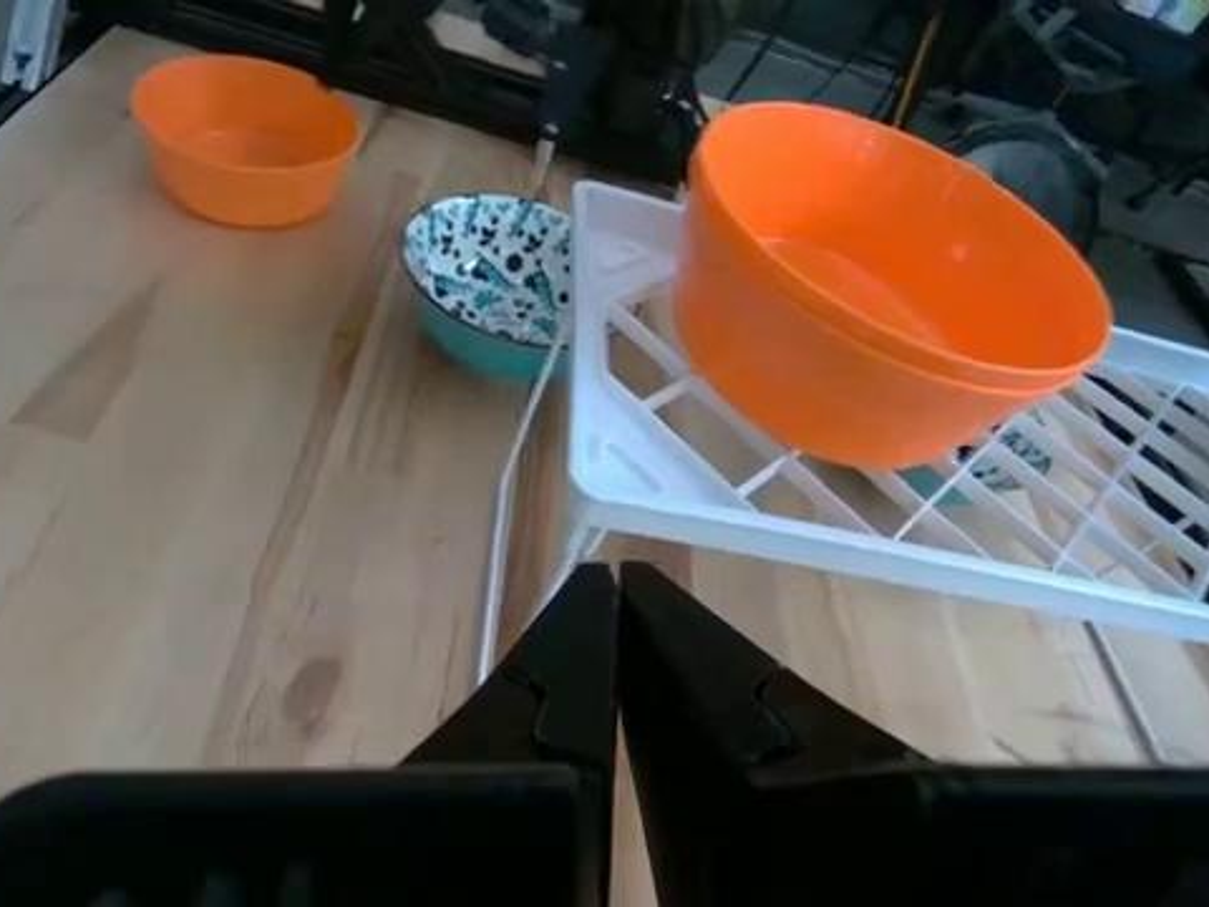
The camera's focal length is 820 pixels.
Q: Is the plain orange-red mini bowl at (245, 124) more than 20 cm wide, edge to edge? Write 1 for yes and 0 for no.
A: 0
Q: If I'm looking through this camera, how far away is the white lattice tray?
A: roughly 24 cm
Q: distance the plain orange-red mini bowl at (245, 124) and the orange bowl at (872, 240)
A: roughly 40 cm
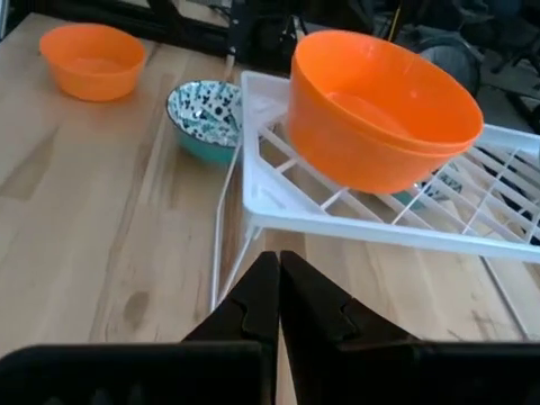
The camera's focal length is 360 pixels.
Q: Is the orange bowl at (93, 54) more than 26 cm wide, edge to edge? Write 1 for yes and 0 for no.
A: 0
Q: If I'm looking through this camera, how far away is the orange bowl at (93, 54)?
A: roughly 49 cm
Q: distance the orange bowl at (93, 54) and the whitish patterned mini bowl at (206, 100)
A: roughly 18 cm
